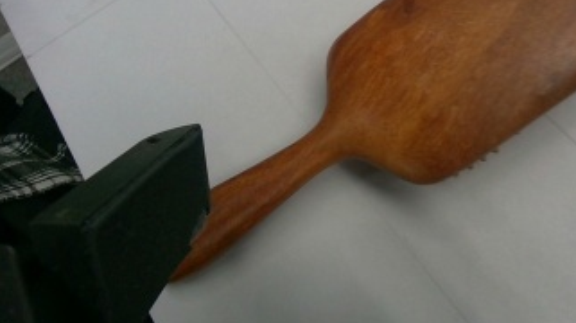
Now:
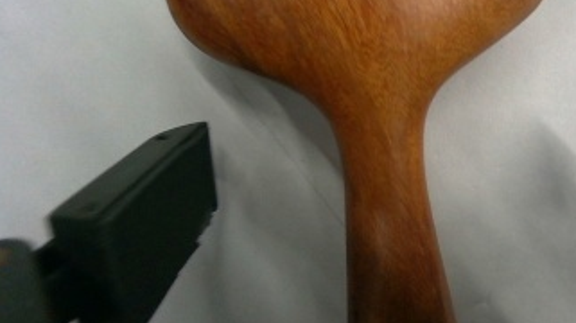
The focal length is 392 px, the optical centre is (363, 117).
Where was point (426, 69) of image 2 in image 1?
moved
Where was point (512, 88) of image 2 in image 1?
[530, 192]
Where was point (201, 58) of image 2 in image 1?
[343, 178]
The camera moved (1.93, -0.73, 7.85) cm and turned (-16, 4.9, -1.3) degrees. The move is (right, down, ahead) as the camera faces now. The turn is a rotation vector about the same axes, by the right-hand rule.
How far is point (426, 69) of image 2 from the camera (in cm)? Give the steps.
Match in image 1: it moved, so can't triangulate
Estimated depth ≈ 7.6 cm
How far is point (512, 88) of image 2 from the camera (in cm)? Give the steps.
Match in image 1: (530, 192)
Lens distortion: small
Without the rotation = (530, 192) rotated by (16, -4.9, 1.3) degrees = (489, 84)
Parallax in x = 489 - 512 = -23 px
Pixels from centre = 489 - 363 = 126 px
Depth = (focal length * move right - pixels from centre * move ahead) / parallax = (392 * 1.93 - 126 * 7.85) / (-23) = (756.56 - 989.1) / (-23) = -232.54 / (-23) = 10.1 cm
